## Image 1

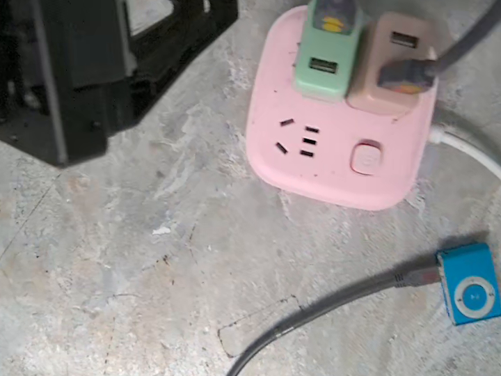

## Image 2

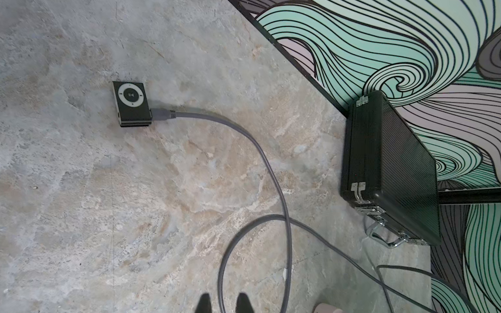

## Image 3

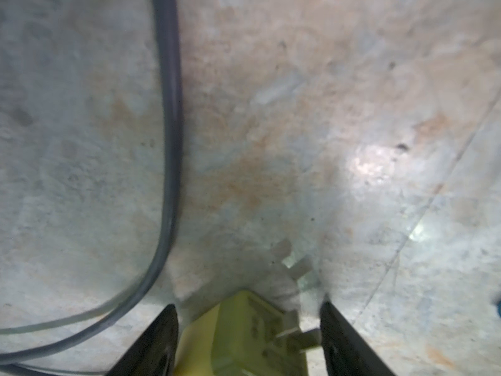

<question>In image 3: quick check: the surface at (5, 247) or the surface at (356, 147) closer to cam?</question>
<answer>the surface at (356, 147)</answer>
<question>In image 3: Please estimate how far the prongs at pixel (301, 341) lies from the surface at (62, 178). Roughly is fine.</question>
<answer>about 0.11 m</answer>
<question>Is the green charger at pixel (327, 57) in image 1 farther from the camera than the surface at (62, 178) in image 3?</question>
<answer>yes</answer>
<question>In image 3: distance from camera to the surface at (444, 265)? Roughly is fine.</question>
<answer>about 0.08 m</answer>
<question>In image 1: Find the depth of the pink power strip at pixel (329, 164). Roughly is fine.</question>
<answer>about 0.26 m</answer>
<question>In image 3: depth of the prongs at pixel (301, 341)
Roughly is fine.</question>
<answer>about 0.09 m</answer>
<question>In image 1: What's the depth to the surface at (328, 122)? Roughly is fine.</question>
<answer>about 0.26 m</answer>
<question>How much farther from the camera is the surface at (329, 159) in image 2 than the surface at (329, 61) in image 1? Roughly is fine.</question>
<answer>0.21 m</answer>
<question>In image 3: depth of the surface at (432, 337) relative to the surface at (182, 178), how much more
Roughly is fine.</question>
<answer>about 0.03 m</answer>
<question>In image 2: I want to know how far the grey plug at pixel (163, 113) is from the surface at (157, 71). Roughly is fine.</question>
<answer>about 0.05 m</answer>
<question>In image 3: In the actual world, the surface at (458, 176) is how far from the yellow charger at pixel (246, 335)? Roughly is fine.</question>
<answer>about 0.08 m</answer>
